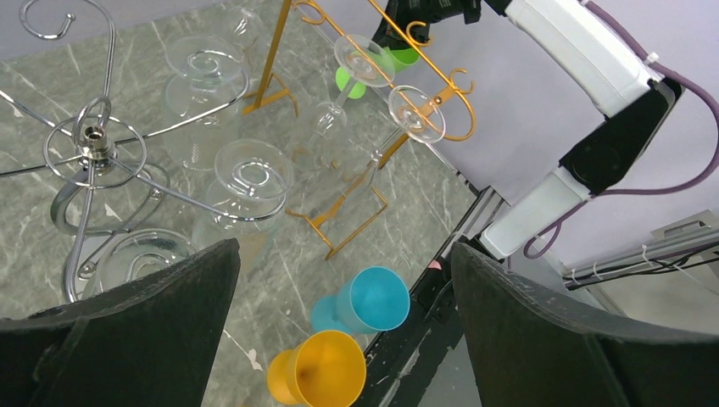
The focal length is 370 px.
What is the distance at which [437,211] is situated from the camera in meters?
0.80

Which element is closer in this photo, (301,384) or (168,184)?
(301,384)

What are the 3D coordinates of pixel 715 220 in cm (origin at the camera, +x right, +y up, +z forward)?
(62.3, -2.6, 63.2)

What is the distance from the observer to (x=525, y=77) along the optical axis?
2.351ft

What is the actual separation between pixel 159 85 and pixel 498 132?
2.261ft

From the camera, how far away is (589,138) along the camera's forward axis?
43.9 centimetres

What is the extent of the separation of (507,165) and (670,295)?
445 mm

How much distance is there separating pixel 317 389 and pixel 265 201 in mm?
309

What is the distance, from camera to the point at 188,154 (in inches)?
13.43

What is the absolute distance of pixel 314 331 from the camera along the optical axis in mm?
574

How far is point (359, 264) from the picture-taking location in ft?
2.17

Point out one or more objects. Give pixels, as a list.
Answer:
- silver wire rack (93,148)

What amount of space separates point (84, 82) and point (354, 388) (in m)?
0.62

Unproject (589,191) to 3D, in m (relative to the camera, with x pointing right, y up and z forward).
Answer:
(0.298, 0.019, 0.468)

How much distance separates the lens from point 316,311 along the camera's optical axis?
1.927 feet

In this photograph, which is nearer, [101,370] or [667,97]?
[101,370]

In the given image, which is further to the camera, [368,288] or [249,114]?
[249,114]

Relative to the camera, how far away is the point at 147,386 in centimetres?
8.6
